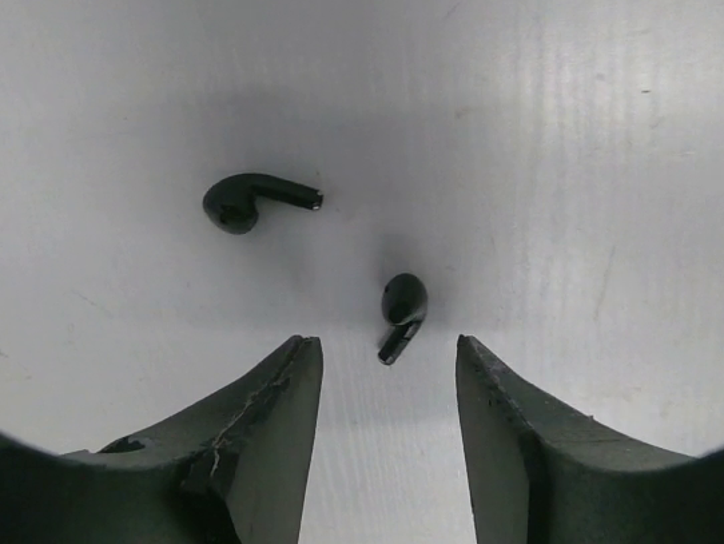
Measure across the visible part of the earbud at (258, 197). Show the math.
Real span ≈ 2.7 cm
Edge pixels: (207, 214), (300, 184)
Apparent span = sqrt((300 - 207)^2 + (214 - 184)^2) = 98 px
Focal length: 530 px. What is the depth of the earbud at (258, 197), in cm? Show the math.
Depth = focal length * real span / apparent span = 530 * 2.7 / 98 = 14.6 cm
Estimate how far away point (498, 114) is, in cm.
13.6
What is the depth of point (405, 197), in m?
0.147
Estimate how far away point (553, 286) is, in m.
0.155
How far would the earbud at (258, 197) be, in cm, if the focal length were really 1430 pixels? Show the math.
Depth = focal length * real span / apparent span = 1430 * 2.7 / 98 = 39.4 cm
